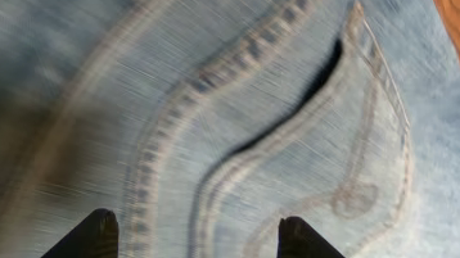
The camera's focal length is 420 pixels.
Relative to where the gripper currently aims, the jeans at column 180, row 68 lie 0.008 m to the left and 0.001 m up.
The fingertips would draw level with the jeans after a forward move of 0.090 m.
